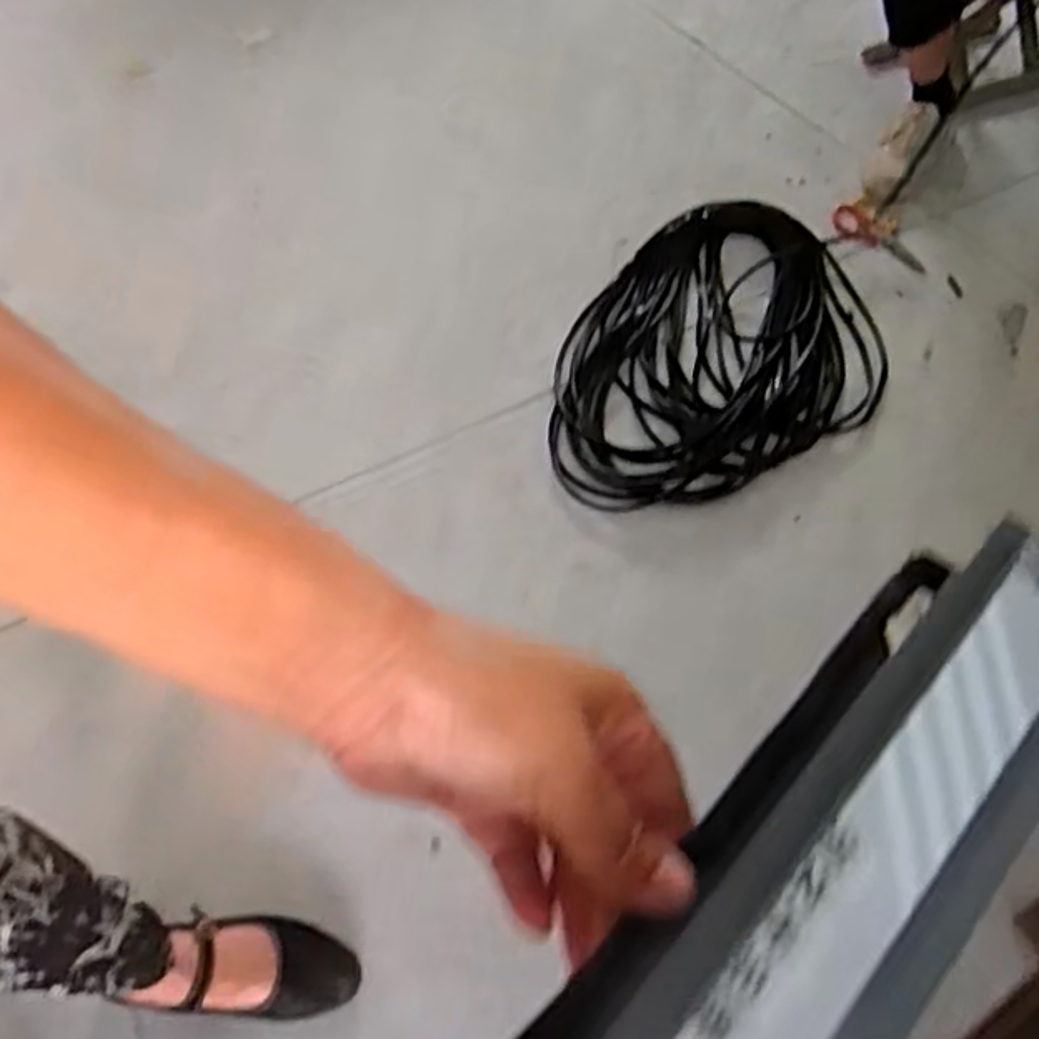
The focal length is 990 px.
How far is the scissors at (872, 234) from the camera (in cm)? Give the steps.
Edge pixels: (833, 228), (923, 265)
Physical span parallel to the image plane: about 15.9 cm
Span in the image = sqrt((923 - 833)^2 + (265 - 228)^2) = 97 px
Depth = focal length * physical span / span in the image = 990 * 15.9 / 97 = 162.3 cm
